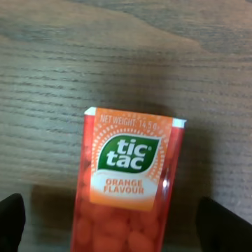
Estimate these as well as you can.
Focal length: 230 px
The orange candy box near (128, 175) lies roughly 0.024 m from the fingertips.
